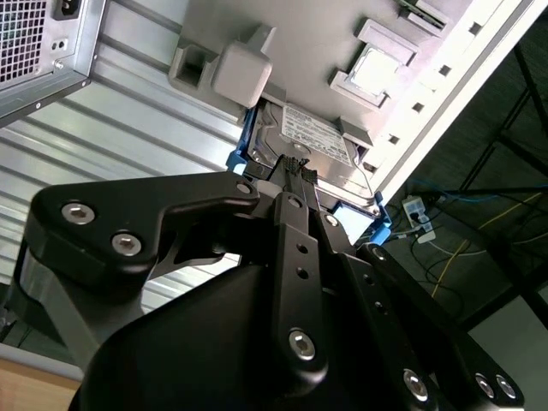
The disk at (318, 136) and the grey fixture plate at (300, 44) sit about 0.09 m from each other.
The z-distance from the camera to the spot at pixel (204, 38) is 0.31 m.
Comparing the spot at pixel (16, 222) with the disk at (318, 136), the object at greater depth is the spot at pixel (16, 222).
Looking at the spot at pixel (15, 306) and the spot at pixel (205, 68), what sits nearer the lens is the spot at pixel (15, 306).
